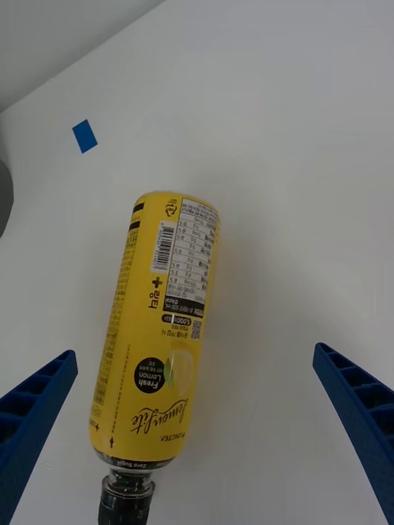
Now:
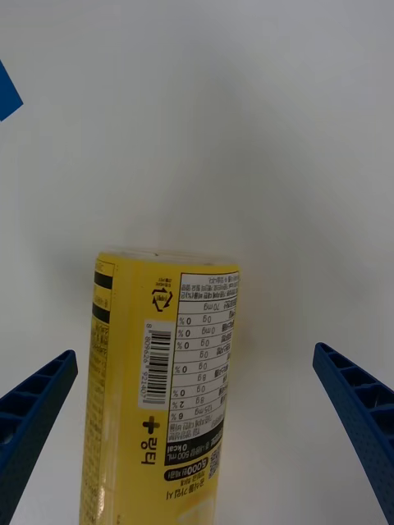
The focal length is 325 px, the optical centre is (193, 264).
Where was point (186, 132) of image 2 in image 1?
[194, 157]
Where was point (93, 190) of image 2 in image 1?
[133, 190]
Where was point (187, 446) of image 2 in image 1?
[178, 302]
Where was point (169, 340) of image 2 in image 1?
[172, 233]
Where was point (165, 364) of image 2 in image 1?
[169, 246]
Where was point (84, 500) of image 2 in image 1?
[106, 348]
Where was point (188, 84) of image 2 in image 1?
[197, 132]
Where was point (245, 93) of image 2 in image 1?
[230, 136]
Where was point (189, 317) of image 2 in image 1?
[185, 222]
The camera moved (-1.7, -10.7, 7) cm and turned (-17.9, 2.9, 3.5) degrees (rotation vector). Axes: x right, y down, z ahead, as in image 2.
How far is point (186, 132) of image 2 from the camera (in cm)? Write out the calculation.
In image 1: (194, 157)
Lens distortion: small
Without the rotation = (194, 157) rotated by (17.9, -2.9, -3.5) degrees = (165, 27)
Disparity in y = 27 - 132 = -105 px
Pixels from centre = 27 - 264 = -237 px
Depth = (focal length · move down - pixels from centre · move ahead) / disparity = (325 · (-10.7) - (-237) · 7) / (-105) = (-3477.5 - (-1659)) / (-105) = -1818.5 / (-105) = 17.3 cm
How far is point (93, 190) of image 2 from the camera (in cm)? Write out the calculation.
In image 1: (133, 190)
Lens distortion: small
Without the rotation = (133, 190) rotated by (17.9, -2.9, -3.5) degrees = (98, 74)
Disparity in y = 74 - 190 = -116 px
Pixels from centre = 74 - 264 = -190 px
Depth = (focal length · move down - pixels from centre · move ahead) / disparity = (325 · (-10.7) - (-190) · 7) / (-116) = (-3477.5 - (-1330)) / (-116) = -2147.5 / (-116) = 18.5 cm
